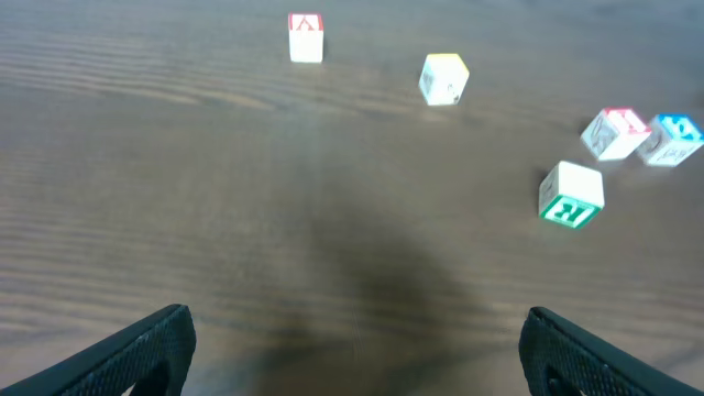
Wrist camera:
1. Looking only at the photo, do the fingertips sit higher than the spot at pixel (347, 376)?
yes
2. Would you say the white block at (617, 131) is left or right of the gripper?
right
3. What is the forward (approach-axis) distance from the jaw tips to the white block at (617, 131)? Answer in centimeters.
20.4
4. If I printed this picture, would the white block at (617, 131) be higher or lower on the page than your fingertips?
higher
